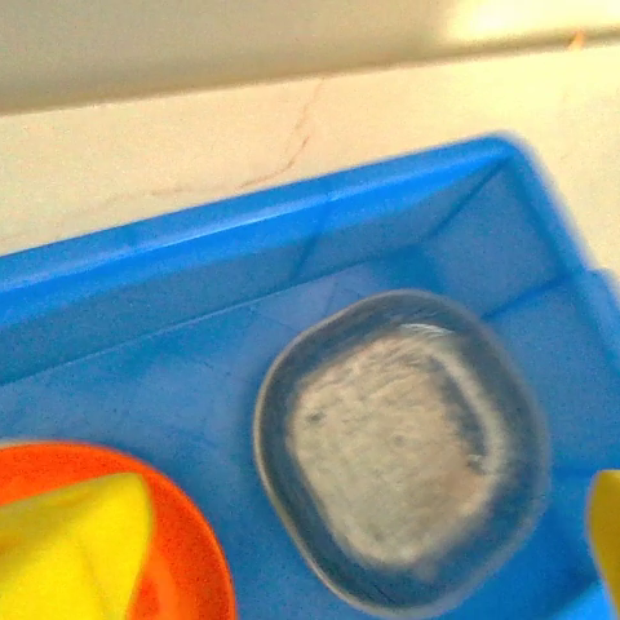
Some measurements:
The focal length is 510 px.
In a per-half count of items, which half's total, right or left, does the orange plate seen at (185, 580) add to? Left.
If one sentence says the orange plate seen at (185, 580) is not left of centre and another says the orange plate seen at (185, 580) is not right of centre, which sentence is correct, the first or the second? The second.
